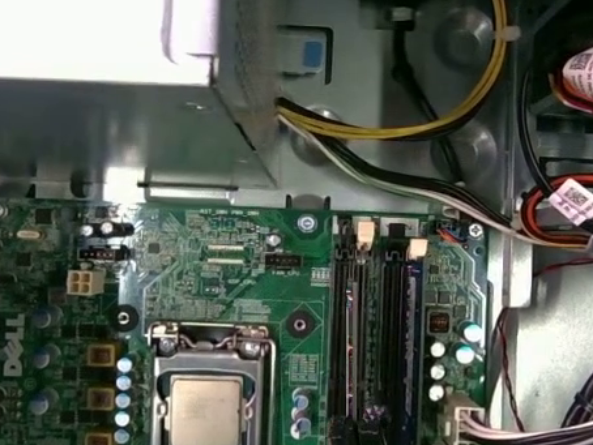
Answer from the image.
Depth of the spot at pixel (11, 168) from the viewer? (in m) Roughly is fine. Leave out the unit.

0.21

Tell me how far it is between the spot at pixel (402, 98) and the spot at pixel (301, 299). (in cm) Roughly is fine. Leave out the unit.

10

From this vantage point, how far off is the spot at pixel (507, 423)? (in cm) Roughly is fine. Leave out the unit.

22

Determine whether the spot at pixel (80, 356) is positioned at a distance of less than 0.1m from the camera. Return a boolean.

false

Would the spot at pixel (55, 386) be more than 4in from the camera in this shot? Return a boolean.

true

